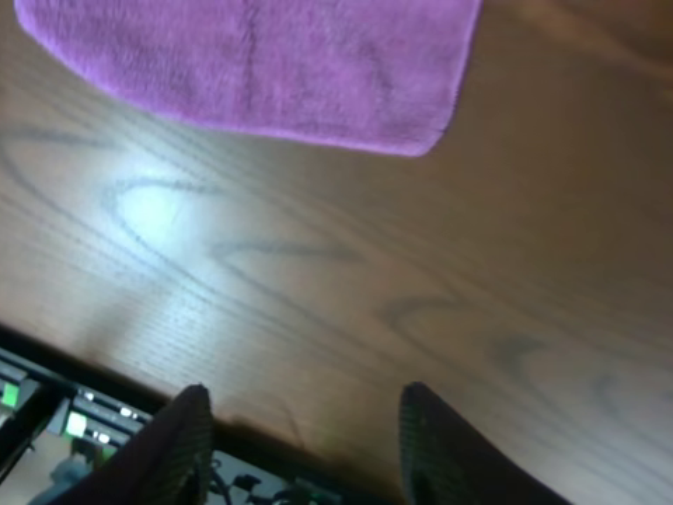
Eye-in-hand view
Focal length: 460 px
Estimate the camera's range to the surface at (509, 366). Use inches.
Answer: 14.6 in
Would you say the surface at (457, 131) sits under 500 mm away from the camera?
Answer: Yes
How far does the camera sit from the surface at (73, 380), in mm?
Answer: 379 mm
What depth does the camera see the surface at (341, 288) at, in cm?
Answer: 35.3 cm
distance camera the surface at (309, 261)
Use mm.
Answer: 346 mm
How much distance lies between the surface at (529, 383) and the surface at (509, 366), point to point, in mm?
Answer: 23 mm
